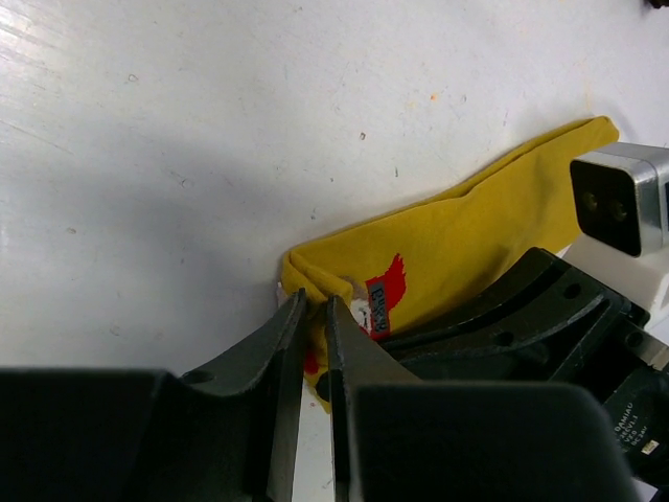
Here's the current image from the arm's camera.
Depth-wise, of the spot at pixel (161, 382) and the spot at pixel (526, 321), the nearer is the spot at pixel (161, 382).
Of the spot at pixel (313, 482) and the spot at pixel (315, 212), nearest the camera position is the spot at pixel (315, 212).
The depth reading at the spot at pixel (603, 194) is 17.8 cm.
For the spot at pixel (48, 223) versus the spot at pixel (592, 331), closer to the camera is the spot at pixel (48, 223).
